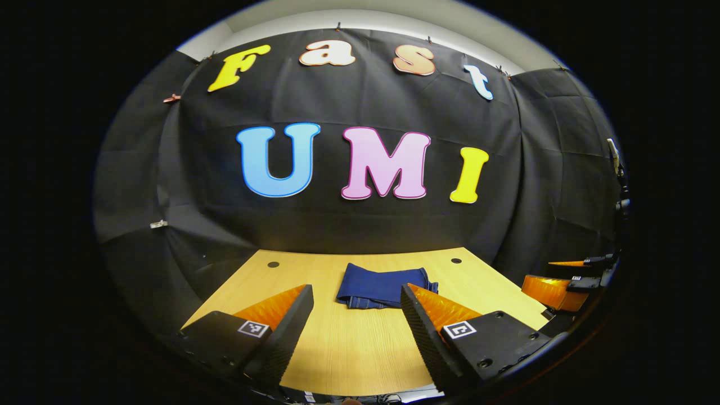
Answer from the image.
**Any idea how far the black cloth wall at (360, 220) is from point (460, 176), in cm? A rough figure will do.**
46

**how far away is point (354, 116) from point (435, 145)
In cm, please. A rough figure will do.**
32

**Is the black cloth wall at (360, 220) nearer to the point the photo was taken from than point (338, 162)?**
No

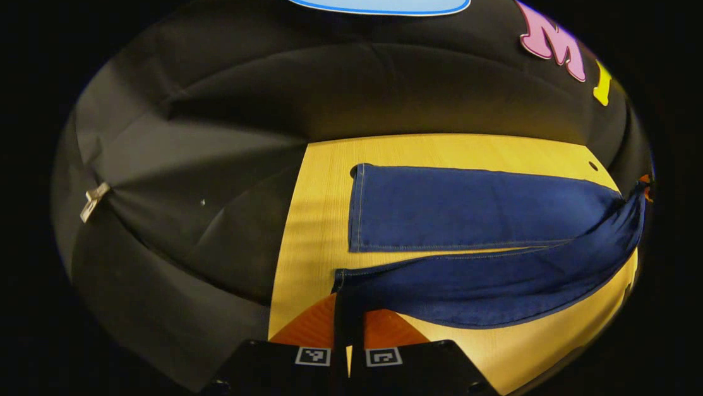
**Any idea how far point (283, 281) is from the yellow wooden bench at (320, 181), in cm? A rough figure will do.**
22

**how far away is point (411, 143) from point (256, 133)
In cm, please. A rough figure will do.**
35

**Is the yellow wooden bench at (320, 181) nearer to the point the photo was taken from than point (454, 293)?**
No

